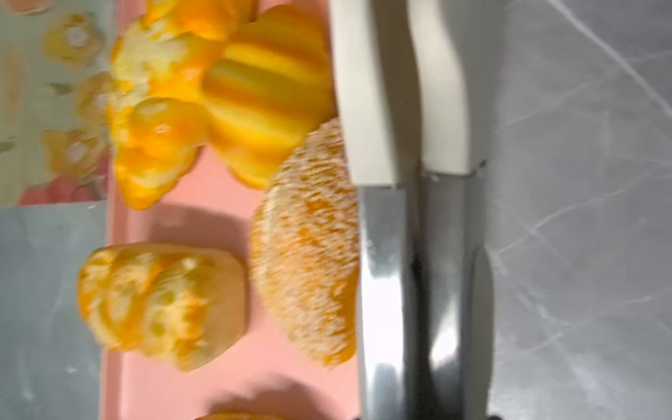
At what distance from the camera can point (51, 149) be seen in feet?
1.228

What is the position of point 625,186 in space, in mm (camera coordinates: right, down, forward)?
(118, -8, 184)

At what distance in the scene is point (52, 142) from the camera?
14.70 inches

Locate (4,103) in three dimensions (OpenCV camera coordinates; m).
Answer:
(-0.203, -0.065, 0.349)

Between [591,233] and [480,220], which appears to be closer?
[480,220]

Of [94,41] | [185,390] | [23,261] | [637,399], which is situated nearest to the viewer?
[637,399]

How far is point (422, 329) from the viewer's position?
0.233ft

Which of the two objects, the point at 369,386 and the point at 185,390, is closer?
the point at 369,386

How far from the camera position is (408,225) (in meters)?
0.066

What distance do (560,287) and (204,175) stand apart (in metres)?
0.229

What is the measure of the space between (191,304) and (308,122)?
0.377ft

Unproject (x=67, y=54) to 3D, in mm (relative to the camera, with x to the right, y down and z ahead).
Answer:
(-180, -102, 370)

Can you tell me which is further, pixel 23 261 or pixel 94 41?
pixel 23 261

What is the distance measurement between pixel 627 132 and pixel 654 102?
0.049ft

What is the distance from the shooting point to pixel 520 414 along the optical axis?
0.721 feet

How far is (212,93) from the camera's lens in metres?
0.257

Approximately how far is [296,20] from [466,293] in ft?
0.724

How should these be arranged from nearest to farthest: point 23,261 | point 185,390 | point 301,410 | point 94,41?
point 301,410, point 185,390, point 94,41, point 23,261

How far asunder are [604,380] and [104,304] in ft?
0.921

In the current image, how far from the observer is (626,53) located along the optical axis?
180mm

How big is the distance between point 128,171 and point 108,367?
0.465ft

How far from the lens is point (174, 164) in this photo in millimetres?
328

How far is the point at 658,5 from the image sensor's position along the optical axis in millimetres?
171
